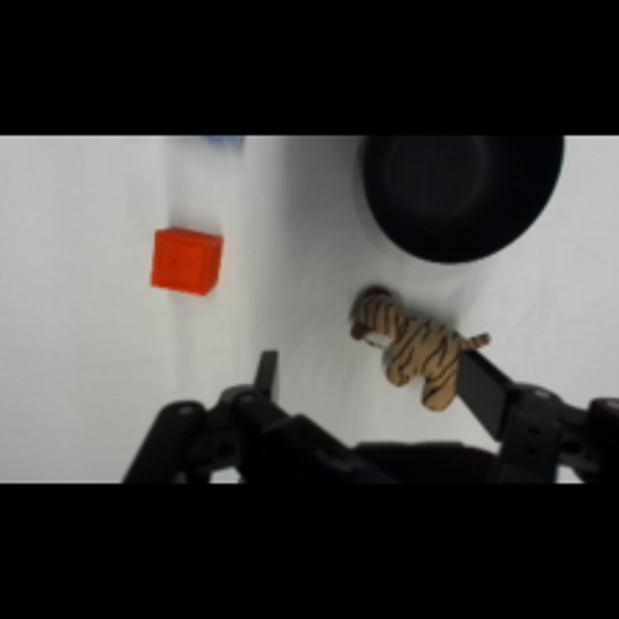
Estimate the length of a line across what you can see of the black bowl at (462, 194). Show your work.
Physical size ≈ 16.4 cm
Edge pixels: (368, 198), (548, 198)
Size in the image = 548 - 368 = 180 px
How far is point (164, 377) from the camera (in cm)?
41.9
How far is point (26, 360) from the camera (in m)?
0.411
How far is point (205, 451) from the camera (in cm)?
10.6
